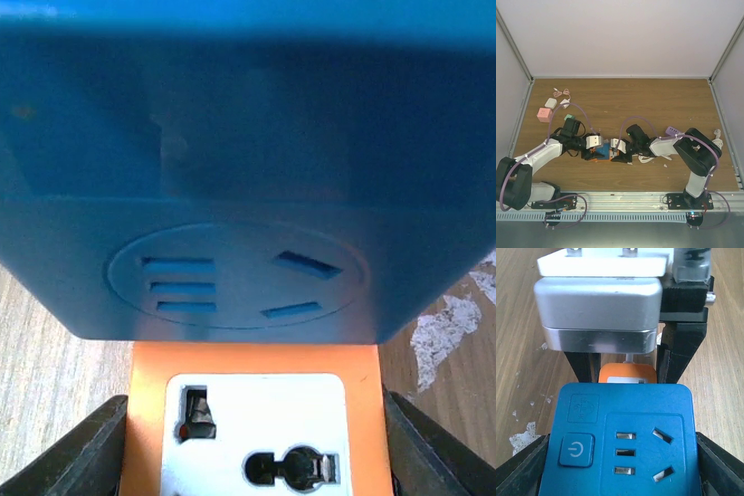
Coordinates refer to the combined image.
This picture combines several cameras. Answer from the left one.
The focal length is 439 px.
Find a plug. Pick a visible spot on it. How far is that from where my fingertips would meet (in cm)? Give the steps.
Where the fingertips would meet: at (255, 419), depth ≈ 9.6 cm
Plug: at (251, 408), depth ≈ 8.1 cm
Ahead = object depth - fingertip depth = 8.1 - 9.6 = -1.5 cm
Right of the fingertips ≈ -0.1 cm
Down from the fingertips ≈ -0.7 cm
Straight-line distance = √(ahead² + right² + down²) = √((-1.5)² + (-0.1)² + (-0.7)²) = 1.7 cm
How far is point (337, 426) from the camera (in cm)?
8.0
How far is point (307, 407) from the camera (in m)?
0.081
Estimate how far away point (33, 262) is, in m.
0.054
